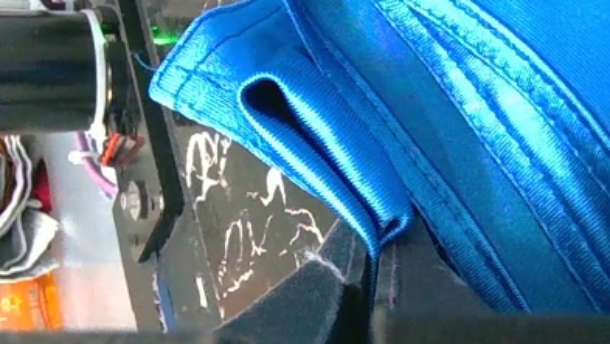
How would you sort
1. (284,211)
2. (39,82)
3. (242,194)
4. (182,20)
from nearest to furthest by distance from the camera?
(284,211)
(242,194)
(182,20)
(39,82)

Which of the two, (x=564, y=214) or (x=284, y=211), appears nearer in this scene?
(x=564, y=214)

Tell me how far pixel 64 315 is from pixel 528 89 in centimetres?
58.0

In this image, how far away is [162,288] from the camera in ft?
1.138

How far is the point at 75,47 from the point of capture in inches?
13.36

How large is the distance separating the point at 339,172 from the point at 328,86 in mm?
21

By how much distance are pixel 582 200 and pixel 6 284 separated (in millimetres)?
627

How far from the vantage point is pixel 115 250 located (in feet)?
1.405

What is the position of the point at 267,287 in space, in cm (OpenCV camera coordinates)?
(-1.1, 3.8, 23.2)

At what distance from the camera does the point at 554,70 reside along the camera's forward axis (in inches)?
4.09

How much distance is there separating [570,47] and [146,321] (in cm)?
31.1

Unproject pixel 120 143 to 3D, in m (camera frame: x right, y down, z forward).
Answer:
(-0.093, -0.015, 0.365)

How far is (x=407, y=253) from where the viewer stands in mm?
108

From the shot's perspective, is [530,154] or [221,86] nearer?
[530,154]

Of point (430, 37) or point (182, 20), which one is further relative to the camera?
point (182, 20)

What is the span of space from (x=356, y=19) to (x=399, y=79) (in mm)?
19

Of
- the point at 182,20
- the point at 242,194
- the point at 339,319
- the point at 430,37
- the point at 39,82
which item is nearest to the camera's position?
the point at 339,319

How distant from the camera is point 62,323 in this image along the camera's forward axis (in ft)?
2.080

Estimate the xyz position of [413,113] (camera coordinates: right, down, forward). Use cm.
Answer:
(2.2, -1.2, 13.5)

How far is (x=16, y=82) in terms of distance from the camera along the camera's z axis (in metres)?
0.330

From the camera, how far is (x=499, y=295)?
118 millimetres

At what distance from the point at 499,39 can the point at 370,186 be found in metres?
0.034

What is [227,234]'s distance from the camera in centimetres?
26.1
